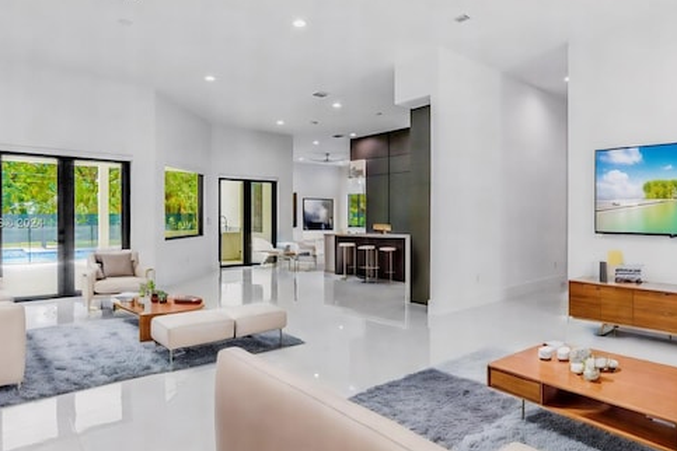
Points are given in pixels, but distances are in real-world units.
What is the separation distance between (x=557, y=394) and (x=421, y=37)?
14.2 ft

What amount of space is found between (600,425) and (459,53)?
5.09 m

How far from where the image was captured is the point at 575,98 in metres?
5.64

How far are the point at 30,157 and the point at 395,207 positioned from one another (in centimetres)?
695

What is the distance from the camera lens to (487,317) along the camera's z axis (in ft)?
19.0

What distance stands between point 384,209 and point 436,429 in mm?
7803

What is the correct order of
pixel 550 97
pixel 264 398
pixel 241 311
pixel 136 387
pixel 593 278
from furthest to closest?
1. pixel 550 97
2. pixel 593 278
3. pixel 241 311
4. pixel 136 387
5. pixel 264 398

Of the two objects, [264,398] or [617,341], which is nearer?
[264,398]

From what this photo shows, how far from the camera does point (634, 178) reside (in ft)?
16.9

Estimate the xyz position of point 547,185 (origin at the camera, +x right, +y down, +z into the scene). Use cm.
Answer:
(360, -69, 795)

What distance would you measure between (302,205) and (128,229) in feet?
30.4

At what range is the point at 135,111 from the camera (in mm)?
7192

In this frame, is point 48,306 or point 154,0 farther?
point 48,306

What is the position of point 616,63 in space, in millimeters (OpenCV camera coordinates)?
(3176, -1862, 5322)

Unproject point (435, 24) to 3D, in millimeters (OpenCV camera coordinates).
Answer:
(1099, -2307, 5185)

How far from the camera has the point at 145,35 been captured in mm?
5215

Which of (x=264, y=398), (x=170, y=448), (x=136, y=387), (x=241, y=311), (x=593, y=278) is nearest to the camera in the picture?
(x=264, y=398)

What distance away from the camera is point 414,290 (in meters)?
6.69

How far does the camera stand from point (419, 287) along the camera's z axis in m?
6.56

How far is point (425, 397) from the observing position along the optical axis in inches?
125

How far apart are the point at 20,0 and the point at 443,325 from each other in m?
5.70

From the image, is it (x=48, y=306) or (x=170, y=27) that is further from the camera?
(x=48, y=306)

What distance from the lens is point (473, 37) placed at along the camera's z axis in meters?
5.60
